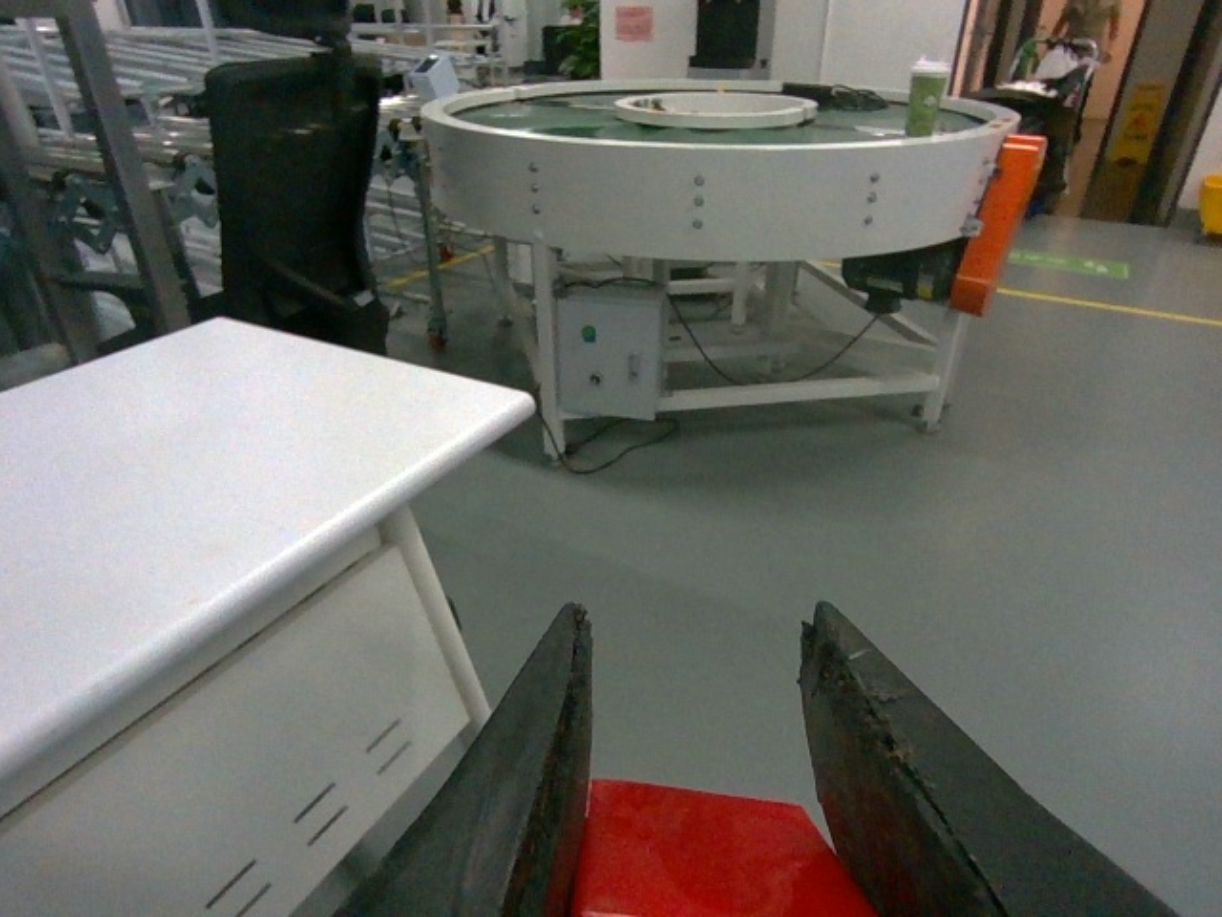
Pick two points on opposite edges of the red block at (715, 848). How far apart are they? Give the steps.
Real size: about 2.6 cm
Endpoints: (581, 848), (831, 848)
Size in the image = 831 - 581 = 250 px
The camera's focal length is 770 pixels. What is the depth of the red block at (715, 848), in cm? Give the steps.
Depth = focal length * real size / size in the image = 770 * 2.6 / 250 = 8.0 cm
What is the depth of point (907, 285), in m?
1.99
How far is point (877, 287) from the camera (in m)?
2.04
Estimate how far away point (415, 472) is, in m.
0.64
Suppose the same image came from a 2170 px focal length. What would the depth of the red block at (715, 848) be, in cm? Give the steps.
Depth = focal length * real size / size in the image = 2170 * 2.6 / 250 = 22.6 cm
